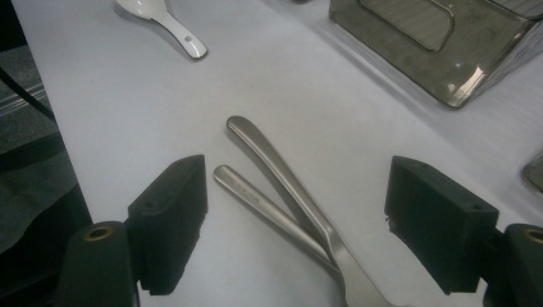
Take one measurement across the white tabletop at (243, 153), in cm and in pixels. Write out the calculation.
Real size ≈ 32.7 cm
Opposite edges: (68, 153), (534, 153)
Size in pixels = 534 - 68 = 466 px
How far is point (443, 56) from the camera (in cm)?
19.0
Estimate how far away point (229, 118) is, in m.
0.205
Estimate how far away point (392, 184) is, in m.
0.094
